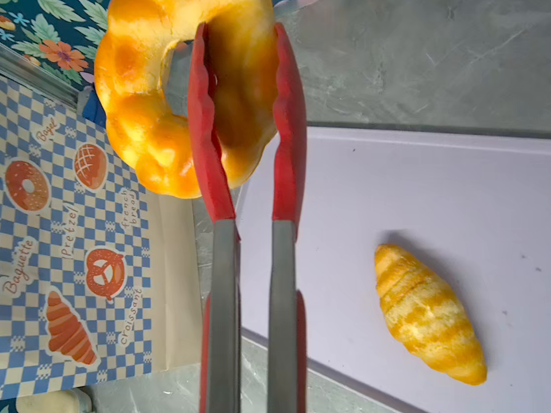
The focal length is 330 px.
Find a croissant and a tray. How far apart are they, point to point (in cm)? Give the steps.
Croissant: at (424, 311), depth ≈ 29.8 cm
Tray: at (507, 210), depth ≈ 31.6 cm
Difference in the image plane ≈ 12.3 cm
Depth difference = 31.6 − 29.8 = 1.8 cm
Distance = √(difference in the image plane² + depth difference²) = √(12.3² + 1.8²) = 12.4 cm
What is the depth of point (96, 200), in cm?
37.9
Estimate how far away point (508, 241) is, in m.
0.31
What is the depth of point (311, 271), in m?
0.41
